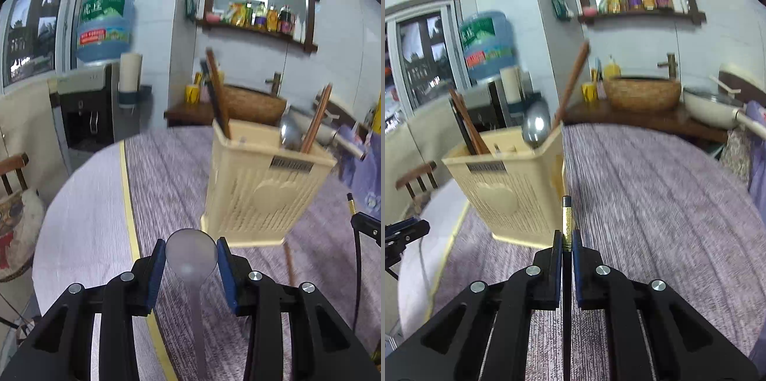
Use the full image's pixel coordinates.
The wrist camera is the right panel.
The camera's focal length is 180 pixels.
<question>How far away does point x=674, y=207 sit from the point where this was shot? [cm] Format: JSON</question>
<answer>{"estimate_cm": 27.2}</answer>
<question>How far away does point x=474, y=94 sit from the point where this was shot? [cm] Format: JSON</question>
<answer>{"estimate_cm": 68.2}</answer>
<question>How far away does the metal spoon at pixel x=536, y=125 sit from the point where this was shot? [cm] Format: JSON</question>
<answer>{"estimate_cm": 19.2}</answer>
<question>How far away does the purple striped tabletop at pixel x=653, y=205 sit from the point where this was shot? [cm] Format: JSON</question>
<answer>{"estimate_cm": 28.3}</answer>
